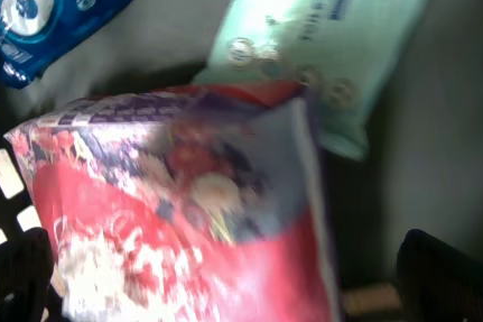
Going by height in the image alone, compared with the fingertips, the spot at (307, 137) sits higher.
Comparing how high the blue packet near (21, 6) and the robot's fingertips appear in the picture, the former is higher.
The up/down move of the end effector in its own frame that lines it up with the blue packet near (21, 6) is 5cm up.
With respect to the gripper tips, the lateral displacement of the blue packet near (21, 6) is 9cm left.
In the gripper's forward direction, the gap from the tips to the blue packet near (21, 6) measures 9cm.
